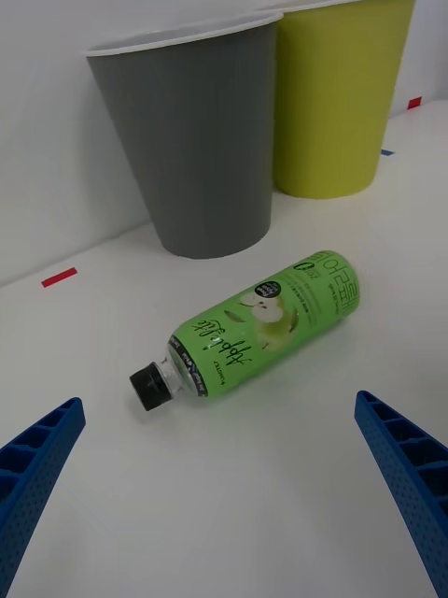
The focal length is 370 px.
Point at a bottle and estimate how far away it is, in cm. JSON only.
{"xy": [226, 346], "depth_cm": 26.9}
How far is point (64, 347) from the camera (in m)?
0.375
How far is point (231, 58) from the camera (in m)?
0.315
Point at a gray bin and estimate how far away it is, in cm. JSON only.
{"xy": [196, 125], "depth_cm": 34.7}
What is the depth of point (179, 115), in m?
0.339
